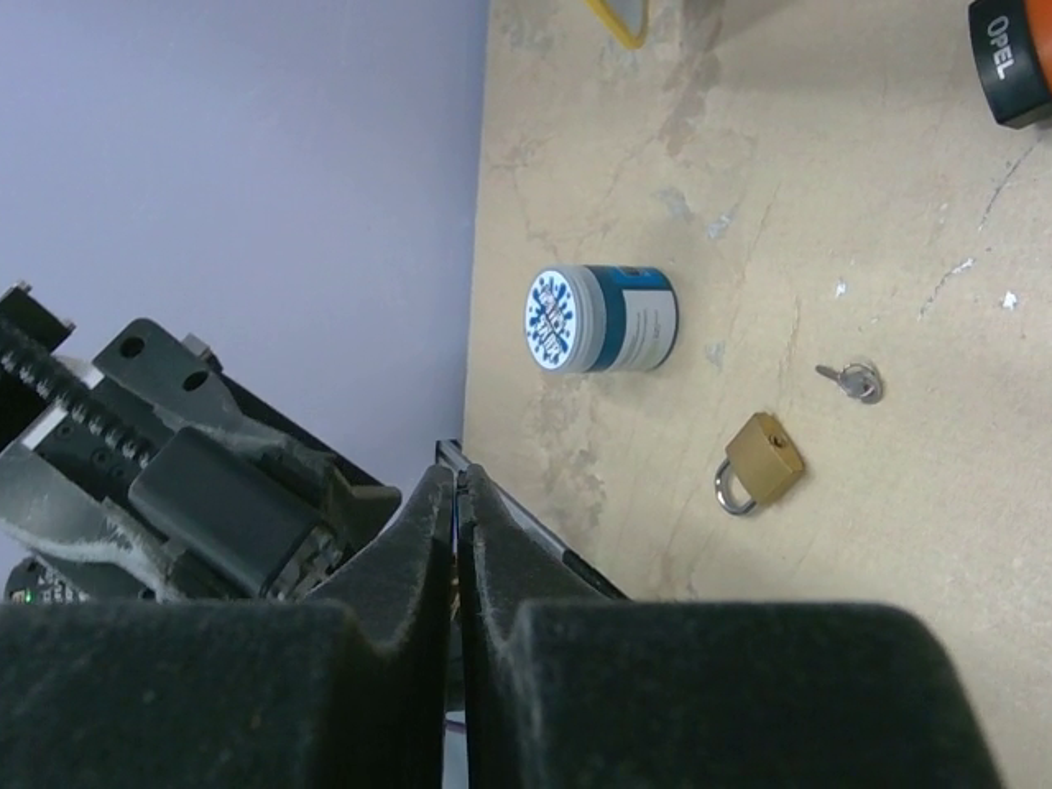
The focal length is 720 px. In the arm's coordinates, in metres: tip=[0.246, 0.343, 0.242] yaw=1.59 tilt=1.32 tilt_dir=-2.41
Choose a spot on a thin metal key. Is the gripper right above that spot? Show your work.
Thin metal key: at (857, 378)
Going straight down, the gripper lands at: (454, 478)
Gap right in the picture ≈ -0.090 m, after correcting for the viewing angle (in raw pixels, the point is right of the landing spot)
Gap up in the picture ≈ 0.014 m
Picture right, in the arm's axes = (cos(yaw), sin(yaw)) = (cos(1.59), sin(1.59)) = (-0.019, 1.000)
Picture up, in the arm's axes = (-sin(yaw), cos(yaw)) = (-1.000, -0.019)
Move = gap right × picture right + gap up × picture up = -0.090 × (-0.019, 1.000) + 0.014 × (-1.000, -0.019) = (-0.012, -0.090) m
Target = tip + move = (0.246, 0.343) + (-0.012, -0.090) = (0.234, 0.253) m
Distance to move = √((-0.012)² + (-0.090)²) = 0.091 m
Lined up (within 0.02 m)? 0.091 ≥ 0.02, so no
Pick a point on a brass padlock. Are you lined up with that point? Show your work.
Brass padlock: at (765, 464)
Going straight down, the gripper lands at: (454, 478)
Gap right in the picture ≈ -0.132 m, after correcting for the viewing angle (in raw pixels, the point is right of the landing spot)
Gap up in the picture ≈ -0.029 m
Picture right, in the arm's axes = (cos(yaw), sin(yaw)) = (cos(1.59), sin(1.59)) = (-0.019, 1.000)
Picture up, in the arm's axes = (-sin(yaw), cos(yaw)) = (-1.000, -0.019)
Move = gap right × picture right + gap up × picture up = -0.132 × (-0.019, 1.000) + (-0.029) × (-1.000, -0.019) = (0.032, -0.131) m
Target = tip + move = (0.246, 0.343) + (0.032, -0.131) = (0.278, 0.212) m
Distance to move = √(0.032² + (-0.131)²) = 0.135 m
Lined up (within 0.02 m)? 0.135 ≥ 0.02, so no
